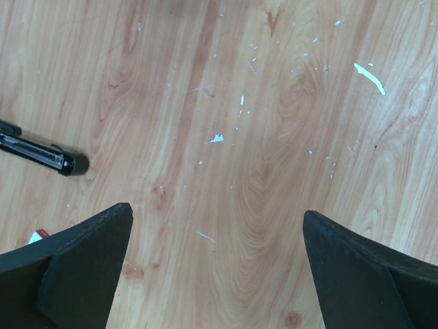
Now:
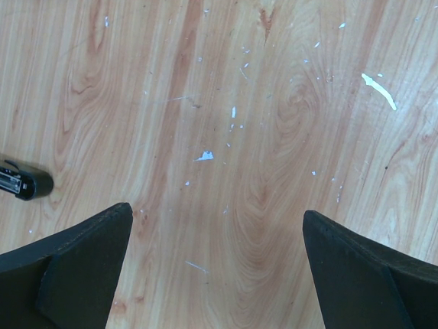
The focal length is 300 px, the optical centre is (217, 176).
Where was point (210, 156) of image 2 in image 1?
[221, 138]
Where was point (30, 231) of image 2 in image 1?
[67, 205]
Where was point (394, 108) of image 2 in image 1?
[383, 93]
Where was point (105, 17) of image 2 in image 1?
[138, 24]
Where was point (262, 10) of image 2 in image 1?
[269, 12]
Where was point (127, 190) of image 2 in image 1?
[149, 170]
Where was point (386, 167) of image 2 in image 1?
[375, 146]
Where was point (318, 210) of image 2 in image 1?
[313, 185]
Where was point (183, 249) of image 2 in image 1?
[195, 221]
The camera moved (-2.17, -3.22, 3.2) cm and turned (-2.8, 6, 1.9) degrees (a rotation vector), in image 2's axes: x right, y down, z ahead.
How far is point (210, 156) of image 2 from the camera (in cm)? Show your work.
Match in image 1: (221, 138)
Lens distortion: small
Without the rotation = (221, 138) rotated by (2.8, -6, -1.9) degrees = (188, 123)
Disparity in y = 123 - 156 = -33 px
Pixels from centre = 123 - 176 = -53 px
Depth = (focal length * move down - pixels from centre * move ahead) / disparity = (300 * (-3.22) - (-53) * 3.2) / (-33) = (-966 - (-169.6)) / (-33) = -796.4 / (-33) = 24.1 cm
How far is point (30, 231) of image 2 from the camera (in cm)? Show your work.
Match in image 1: (67, 205)
Lens distortion: small
Without the rotation = (67, 205) rotated by (2.8, -6, -1.9) degrees = (27, 197)
Disparity in y = 197 - 231 = -34 px
Pixels from centre = 197 - 176 = 21 px
Depth = (focal length * move down - pixels from centre * move ahead) / disparity = (300 * (-3.22) - 21 * 3.2) / (-34) = (-966 - 67.2) / (-34) = -1033.2 / (-34) = 30.4 cm
